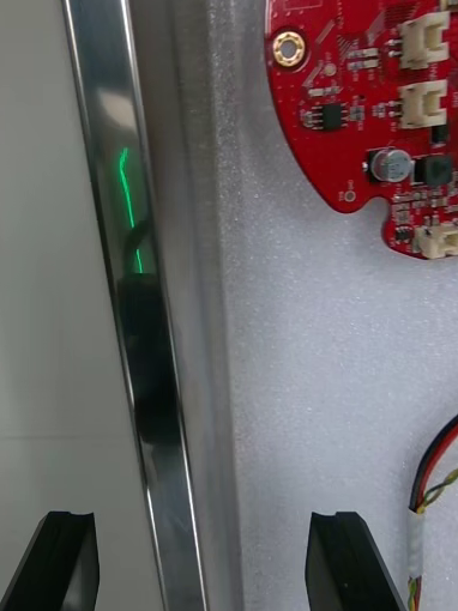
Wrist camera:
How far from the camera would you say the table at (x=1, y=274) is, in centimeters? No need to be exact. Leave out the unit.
12
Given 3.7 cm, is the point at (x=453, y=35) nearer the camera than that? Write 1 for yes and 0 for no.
0
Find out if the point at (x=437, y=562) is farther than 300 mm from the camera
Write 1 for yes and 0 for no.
0
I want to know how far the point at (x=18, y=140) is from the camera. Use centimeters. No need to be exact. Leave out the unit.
11
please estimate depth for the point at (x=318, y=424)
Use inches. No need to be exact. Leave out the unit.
5
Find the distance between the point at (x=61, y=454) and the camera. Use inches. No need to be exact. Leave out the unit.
6
